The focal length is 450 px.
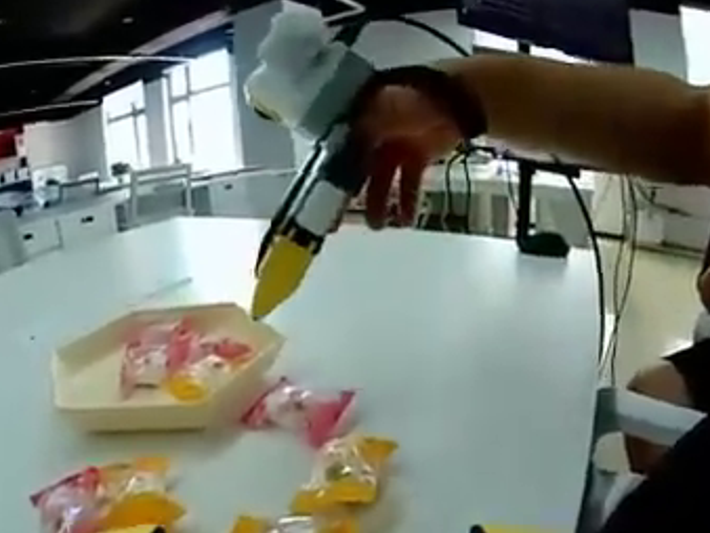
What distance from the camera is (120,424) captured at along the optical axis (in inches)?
10.55

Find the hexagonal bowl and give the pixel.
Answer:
(97, 395)

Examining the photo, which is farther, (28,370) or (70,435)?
(28,370)

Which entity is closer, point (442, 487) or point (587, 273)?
point (442, 487)

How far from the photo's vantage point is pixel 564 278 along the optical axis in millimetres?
590

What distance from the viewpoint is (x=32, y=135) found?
17.485ft

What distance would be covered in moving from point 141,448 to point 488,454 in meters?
0.236

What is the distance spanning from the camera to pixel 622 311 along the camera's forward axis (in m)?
2.200

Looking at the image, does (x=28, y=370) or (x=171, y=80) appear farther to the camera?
(x=171, y=80)

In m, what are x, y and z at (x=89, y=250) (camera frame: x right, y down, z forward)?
(-0.658, -0.055, 0.966)

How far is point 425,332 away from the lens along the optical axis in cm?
43.9

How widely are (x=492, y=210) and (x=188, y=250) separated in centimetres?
275.7

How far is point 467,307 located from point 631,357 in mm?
1716

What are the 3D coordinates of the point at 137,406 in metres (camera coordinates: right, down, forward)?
(-0.145, 0.091, 0.261)

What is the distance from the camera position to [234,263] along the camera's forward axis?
0.737 meters

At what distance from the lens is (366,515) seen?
21.2 cm

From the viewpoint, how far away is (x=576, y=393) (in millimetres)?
312

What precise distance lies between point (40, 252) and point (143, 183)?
2.656ft
